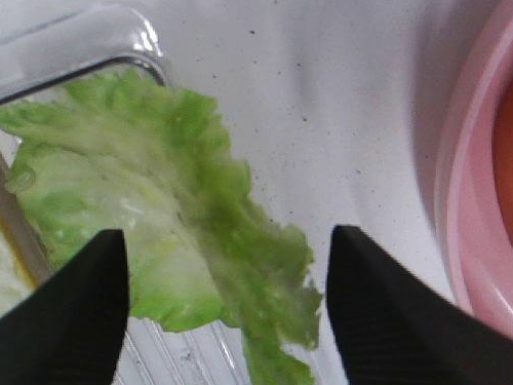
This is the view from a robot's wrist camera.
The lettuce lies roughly 11 millimetres from the fingertips.
